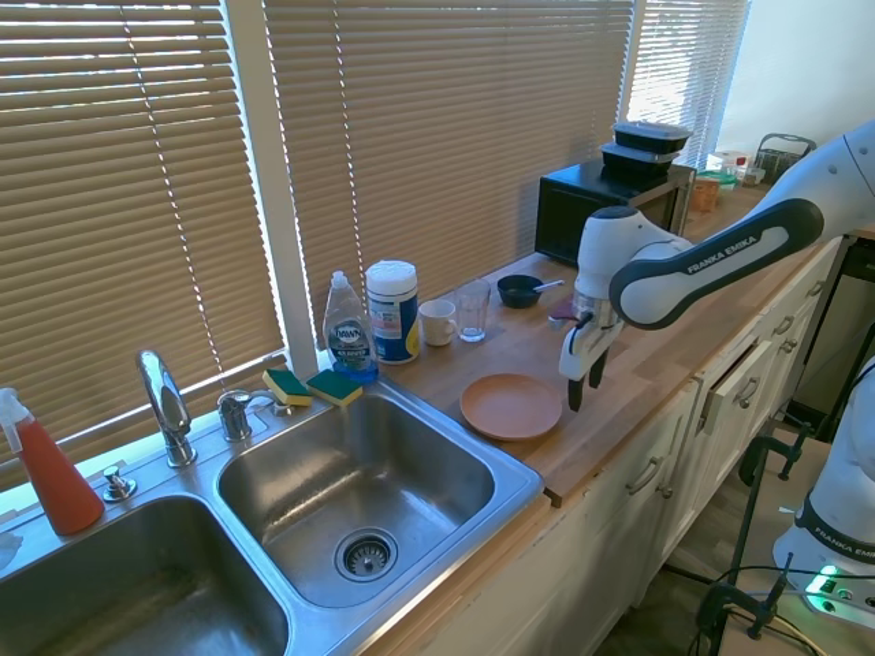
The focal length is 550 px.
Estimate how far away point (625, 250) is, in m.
0.808
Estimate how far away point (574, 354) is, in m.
0.853
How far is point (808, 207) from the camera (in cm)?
62.1
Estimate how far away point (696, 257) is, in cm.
68.3
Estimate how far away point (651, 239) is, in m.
0.796
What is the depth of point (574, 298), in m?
0.887
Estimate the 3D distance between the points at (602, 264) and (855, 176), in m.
0.312
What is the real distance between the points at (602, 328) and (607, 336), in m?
0.057
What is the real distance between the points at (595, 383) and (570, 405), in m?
0.089
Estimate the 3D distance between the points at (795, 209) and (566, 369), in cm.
37.6
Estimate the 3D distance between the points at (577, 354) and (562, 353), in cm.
2.5
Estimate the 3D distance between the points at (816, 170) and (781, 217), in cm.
6.9
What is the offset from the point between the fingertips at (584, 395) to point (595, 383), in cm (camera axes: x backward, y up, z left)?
-2.2, 2.0, -2.6
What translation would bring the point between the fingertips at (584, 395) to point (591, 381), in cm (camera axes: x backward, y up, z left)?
-2.7, 2.2, -2.0
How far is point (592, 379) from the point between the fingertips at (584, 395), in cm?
4.1
